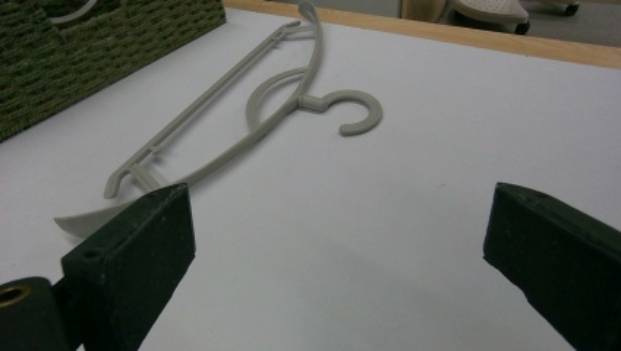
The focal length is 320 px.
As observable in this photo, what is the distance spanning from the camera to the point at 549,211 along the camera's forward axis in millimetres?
75

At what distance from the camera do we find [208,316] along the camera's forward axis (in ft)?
0.618

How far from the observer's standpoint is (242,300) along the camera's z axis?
192 mm

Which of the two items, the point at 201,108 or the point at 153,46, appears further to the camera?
the point at 153,46

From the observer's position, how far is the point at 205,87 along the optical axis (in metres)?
0.375

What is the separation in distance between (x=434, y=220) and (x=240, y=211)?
0.138 m

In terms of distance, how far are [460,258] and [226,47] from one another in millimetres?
399

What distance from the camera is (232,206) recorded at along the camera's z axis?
0.244m

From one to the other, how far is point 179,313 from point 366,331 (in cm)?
11.1

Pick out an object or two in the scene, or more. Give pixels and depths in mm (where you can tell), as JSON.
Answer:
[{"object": "hanger", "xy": [283, 110]}, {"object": "basket wall", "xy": [73, 50], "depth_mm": 363}]

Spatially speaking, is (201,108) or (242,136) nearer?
(242,136)

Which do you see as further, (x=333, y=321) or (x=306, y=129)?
(x=306, y=129)

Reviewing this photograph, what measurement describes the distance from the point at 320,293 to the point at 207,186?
131mm

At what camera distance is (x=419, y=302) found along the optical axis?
179 millimetres

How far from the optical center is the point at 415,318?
173 mm

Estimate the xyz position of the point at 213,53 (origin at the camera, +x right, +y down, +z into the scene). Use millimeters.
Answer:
(-133, -167, 435)

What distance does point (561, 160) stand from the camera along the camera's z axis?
9.26 inches

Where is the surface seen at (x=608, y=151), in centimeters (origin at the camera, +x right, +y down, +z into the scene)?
(22.2, -1.8, 23.5)
